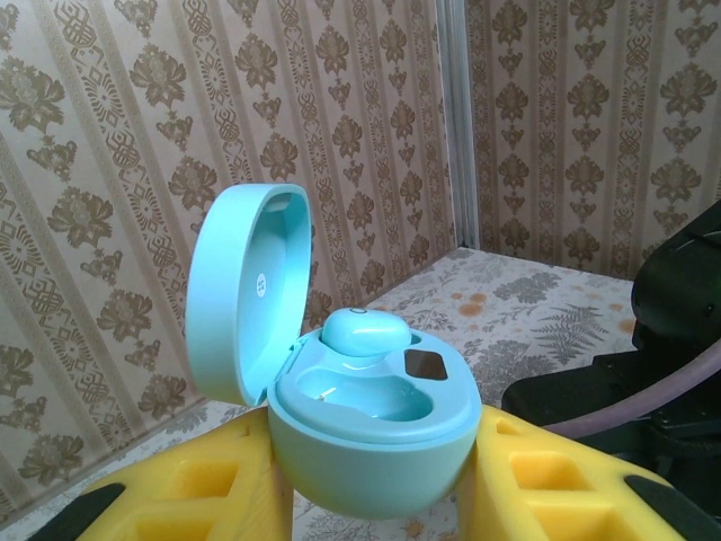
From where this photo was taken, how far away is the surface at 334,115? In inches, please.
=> 28.7 in
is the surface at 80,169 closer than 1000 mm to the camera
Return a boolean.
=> true
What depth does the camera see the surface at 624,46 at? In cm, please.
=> 66.5 cm
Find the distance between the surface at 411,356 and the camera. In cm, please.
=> 9.4 cm
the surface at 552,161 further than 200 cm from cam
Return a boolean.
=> false
